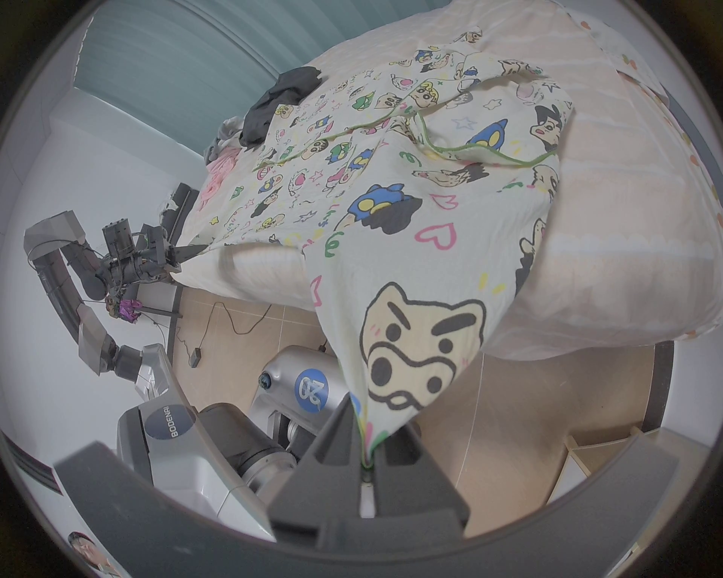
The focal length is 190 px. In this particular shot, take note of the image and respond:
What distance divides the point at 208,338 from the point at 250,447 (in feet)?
4.814

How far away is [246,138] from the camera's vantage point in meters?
0.438

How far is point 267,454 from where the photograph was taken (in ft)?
0.721

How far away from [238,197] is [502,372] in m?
0.780

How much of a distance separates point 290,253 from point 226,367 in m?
1.249

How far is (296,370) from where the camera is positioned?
0.425 metres

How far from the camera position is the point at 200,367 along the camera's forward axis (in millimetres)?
1278

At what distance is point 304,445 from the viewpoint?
41.1 cm

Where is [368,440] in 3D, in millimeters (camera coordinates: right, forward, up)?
(3, 65, -59)

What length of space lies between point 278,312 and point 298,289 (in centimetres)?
69.8

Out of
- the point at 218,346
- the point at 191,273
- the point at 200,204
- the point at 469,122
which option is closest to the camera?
the point at 469,122

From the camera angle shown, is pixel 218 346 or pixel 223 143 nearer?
pixel 223 143

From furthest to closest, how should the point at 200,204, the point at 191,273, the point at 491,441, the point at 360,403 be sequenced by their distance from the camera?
the point at 200,204, the point at 191,273, the point at 491,441, the point at 360,403

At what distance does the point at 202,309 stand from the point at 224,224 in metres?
1.575

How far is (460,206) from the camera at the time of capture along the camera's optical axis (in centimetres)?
11.5

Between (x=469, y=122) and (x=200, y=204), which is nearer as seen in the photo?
(x=469, y=122)

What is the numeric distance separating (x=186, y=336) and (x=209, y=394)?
885 mm

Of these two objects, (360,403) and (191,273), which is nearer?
(360,403)

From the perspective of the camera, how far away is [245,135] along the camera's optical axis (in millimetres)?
433

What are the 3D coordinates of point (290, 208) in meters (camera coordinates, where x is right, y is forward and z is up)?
(-0.101, 0.255, 0.114)

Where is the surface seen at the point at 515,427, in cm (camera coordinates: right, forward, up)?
(39.9, 35.3, -35.7)

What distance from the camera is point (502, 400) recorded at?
1.282ft

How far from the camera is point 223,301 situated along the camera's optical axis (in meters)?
1.227
